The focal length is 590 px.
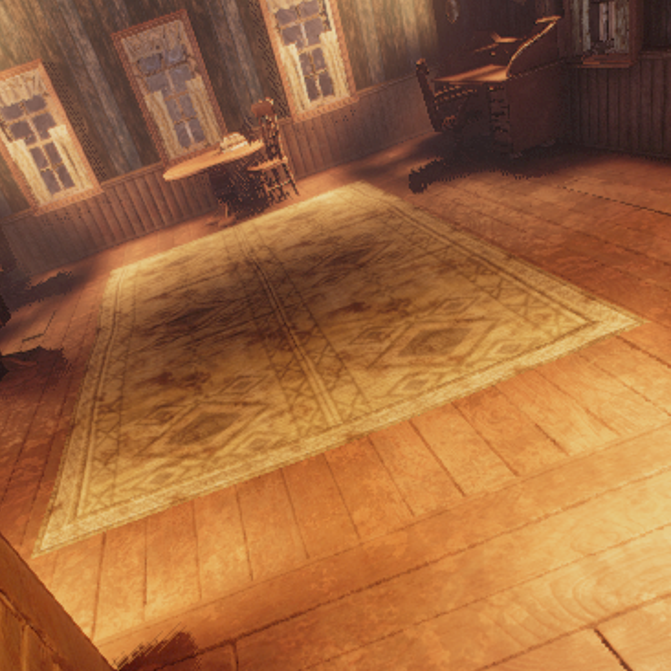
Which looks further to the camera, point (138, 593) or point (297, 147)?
point (297, 147)

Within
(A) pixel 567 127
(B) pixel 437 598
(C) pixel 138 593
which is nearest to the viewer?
(B) pixel 437 598

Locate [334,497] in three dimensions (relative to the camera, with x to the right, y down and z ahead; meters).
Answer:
(-0.01, 0.78, 2.71)

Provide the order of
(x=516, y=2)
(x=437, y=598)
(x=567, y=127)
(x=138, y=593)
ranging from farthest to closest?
(x=516, y=2), (x=567, y=127), (x=138, y=593), (x=437, y=598)

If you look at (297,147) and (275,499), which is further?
(297,147)

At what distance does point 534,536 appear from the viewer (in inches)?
86.4

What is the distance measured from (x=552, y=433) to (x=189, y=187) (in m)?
7.81

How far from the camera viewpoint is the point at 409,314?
417cm

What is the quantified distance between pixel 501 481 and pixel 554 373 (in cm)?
88

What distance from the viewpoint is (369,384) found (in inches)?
137

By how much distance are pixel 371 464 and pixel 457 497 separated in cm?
51

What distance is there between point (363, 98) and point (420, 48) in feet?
3.50

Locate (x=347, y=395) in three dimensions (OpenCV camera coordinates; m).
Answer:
(0.07, 0.37, 3.44)

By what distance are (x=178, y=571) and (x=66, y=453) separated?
5.38 ft

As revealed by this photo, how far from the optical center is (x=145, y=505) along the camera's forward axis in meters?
3.00

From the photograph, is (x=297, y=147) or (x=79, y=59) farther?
(x=297, y=147)

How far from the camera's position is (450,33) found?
915 centimetres

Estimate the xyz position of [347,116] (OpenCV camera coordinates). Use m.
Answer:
(0.16, -3.20, 9.57)

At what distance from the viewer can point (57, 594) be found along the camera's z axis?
260cm

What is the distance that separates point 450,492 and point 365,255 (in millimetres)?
3238

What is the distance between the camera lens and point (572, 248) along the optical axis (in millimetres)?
4500

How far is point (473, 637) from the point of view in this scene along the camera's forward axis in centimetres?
187

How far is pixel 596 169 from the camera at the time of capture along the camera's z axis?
5958 mm
